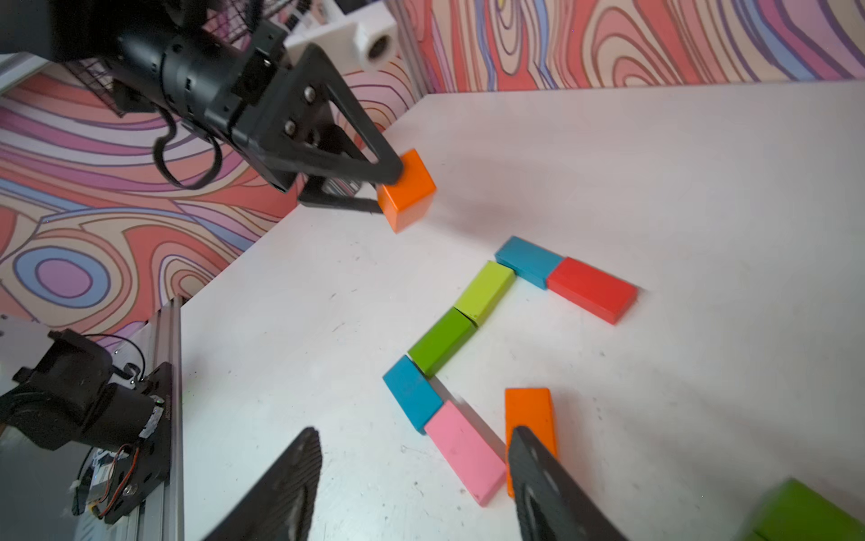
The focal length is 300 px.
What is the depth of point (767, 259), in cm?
21.9
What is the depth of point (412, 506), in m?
0.218
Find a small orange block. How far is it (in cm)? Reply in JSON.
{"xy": [407, 198], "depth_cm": 19.8}
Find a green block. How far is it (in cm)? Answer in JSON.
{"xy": [452, 331], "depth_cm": 27.8}
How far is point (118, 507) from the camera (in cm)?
31.9
